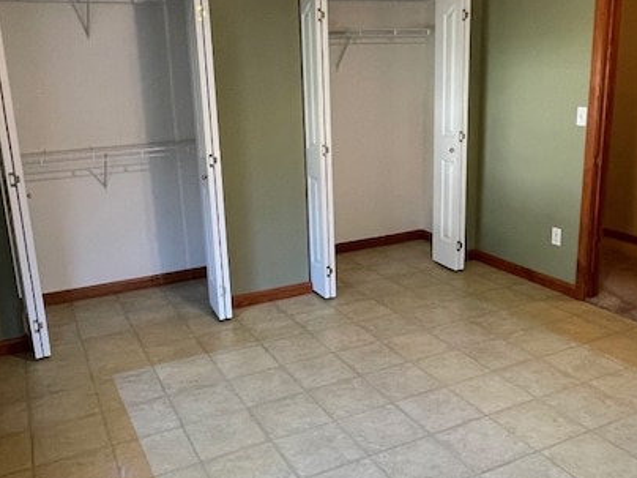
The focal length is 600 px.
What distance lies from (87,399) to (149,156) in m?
1.89

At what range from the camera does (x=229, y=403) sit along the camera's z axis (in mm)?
2891

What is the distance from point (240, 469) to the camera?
95.2 inches

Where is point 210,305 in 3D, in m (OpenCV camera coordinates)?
(-0.71, 0.44, 4.03)

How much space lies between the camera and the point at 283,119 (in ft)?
12.7

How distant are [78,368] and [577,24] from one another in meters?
3.52

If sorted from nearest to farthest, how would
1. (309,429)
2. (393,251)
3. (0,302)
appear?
(309,429)
(0,302)
(393,251)

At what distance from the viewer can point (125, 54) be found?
13.2 ft

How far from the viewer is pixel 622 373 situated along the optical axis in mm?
3006

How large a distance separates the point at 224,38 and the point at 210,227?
113 centimetres

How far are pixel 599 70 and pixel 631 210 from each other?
1913 mm

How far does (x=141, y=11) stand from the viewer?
13.1 feet

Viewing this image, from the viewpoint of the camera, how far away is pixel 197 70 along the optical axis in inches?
132

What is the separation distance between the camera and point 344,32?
462cm

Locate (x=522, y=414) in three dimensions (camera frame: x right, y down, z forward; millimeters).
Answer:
(909, 778, 2696)

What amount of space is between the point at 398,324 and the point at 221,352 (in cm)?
107

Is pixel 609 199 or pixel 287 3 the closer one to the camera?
pixel 287 3

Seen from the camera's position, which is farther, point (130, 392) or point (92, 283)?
point (92, 283)

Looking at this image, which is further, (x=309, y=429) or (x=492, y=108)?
(x=492, y=108)

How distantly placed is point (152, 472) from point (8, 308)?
1.61 metres

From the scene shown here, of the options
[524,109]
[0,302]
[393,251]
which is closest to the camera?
[0,302]

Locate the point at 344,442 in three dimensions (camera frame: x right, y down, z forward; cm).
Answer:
(11, 85, 256)

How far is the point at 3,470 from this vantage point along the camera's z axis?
2.45 m
